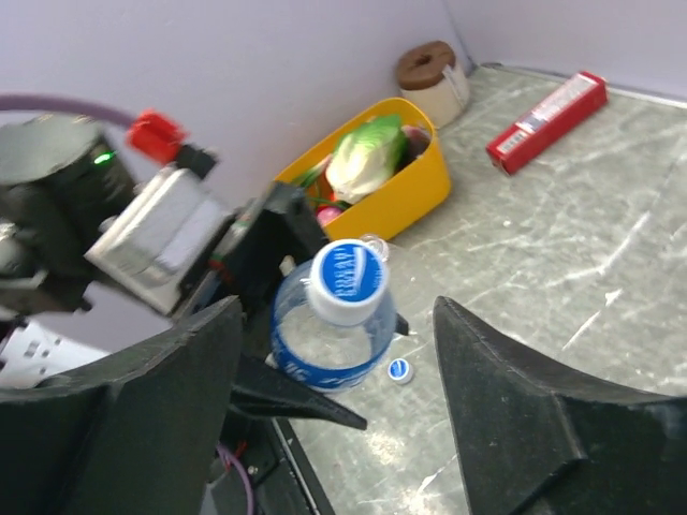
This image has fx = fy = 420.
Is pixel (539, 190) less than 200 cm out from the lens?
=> Yes
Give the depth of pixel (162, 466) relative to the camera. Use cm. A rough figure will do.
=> 9
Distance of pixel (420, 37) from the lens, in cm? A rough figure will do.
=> 81
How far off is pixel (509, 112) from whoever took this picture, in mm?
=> 743
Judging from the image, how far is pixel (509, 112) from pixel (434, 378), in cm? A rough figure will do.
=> 49
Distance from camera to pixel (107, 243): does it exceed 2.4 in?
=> Yes
